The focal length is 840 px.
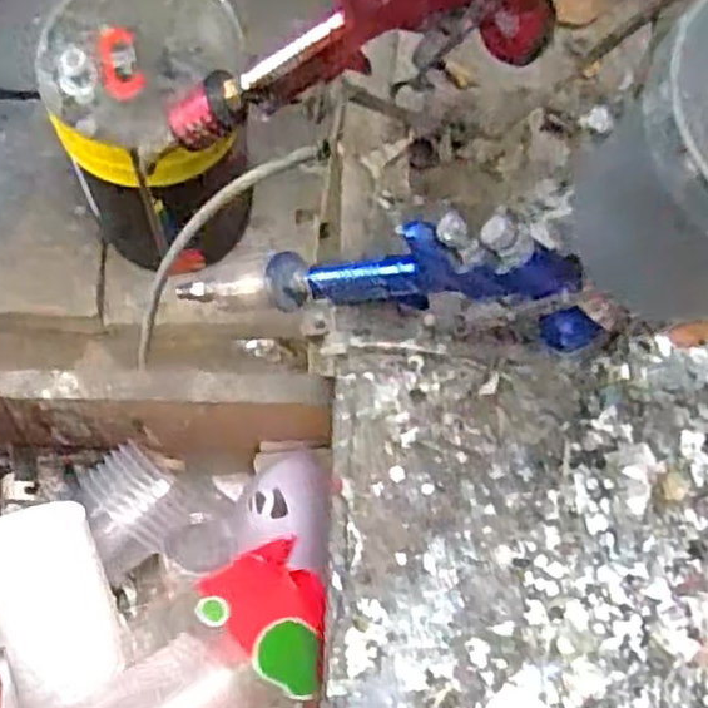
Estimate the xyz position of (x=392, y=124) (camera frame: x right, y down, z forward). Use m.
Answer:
(0.021, -0.142, 0.586)

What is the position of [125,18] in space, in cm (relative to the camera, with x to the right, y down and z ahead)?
(-31.2, -43.7, 119.7)

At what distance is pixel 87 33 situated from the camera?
1.16 m

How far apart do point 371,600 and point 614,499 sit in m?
0.16

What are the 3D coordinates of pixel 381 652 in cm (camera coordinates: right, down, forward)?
(1.6, 17.3, 46.8)

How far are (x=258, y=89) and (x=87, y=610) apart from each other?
372 mm

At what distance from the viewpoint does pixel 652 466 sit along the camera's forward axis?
520 mm

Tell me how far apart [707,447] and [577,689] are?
0.551 feet

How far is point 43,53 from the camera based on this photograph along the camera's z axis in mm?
1151

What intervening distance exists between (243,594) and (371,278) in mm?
218

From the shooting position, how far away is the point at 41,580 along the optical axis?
1.879 ft

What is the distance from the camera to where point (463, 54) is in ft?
2.01

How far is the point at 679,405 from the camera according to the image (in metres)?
0.54

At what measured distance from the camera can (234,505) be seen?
0.72 metres

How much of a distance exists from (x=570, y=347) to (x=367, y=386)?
4.72 inches

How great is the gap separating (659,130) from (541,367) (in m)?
0.23

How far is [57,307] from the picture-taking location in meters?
1.42

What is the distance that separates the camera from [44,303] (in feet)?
4.66
